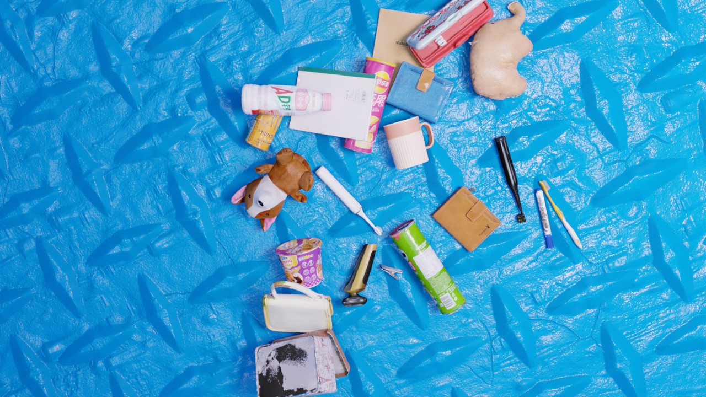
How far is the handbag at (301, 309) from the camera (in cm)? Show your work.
Edge pixels: (262, 305), (332, 306)
Physical size across the line of sight ≈ 16.8 cm
Size in the image = √((332 - 262)² + (306 - 305)²) = 70 px
Focal length ≈ 510 px
Depth = focal length · physical size / size in the image = 510 · 16.8 / 70 = 122.4 cm
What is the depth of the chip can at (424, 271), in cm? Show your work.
Edge pixels: (399, 225), (456, 311)
Physical size across the line of sight ≈ 24.7 cm
Size in the image = √((456 - 399)² + (311 - 225)²) = 103 px
Depth = focal length · physical size / size in the image = 510 · 24.7 / 103 = 122.3 cm
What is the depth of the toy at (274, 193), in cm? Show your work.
Edge pixels: (233, 204), (301, 155)
Physical size across the line of sight ≈ 19.7 cm
Size in the image = √((301 - 233)² + (204 - 155)²) = 84 px
Depth = focal length · physical size / size in the image = 510 · 19.7 / 84 = 119.6 cm
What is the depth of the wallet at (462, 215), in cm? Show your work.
Edge pixels: (447, 199), (486, 238)
Physical size across the line of sight ≈ 13.1 cm
Size in the image = √((486 - 447)² + (238 - 199)²) = 55 px
Depth = focal length · physical size / size in the image = 510 · 13.1 / 55 = 121.5 cm
